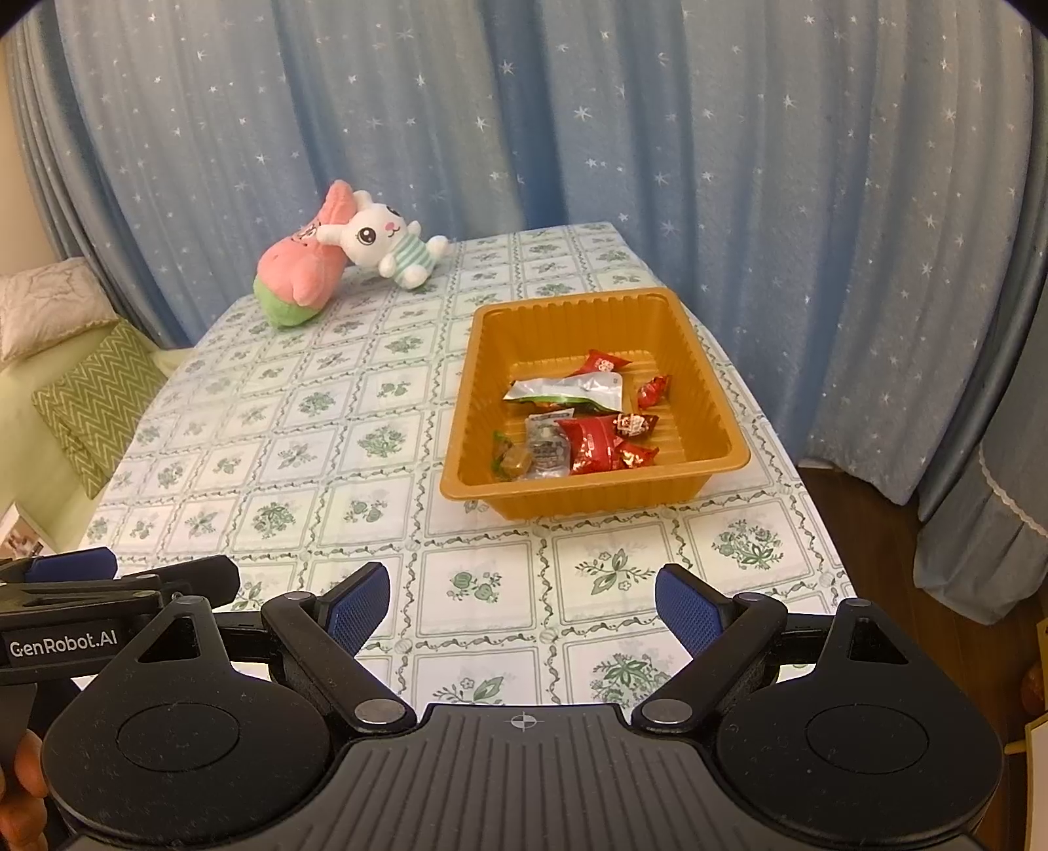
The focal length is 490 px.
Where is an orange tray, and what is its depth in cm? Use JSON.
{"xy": [536, 338], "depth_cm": 52.3}
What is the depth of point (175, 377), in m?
0.68
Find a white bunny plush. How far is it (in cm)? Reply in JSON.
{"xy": [376, 237], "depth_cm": 66.4}
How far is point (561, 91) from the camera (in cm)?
71.8
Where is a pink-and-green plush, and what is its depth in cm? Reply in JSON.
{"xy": [300, 273], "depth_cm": 63.6}
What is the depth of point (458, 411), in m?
0.40
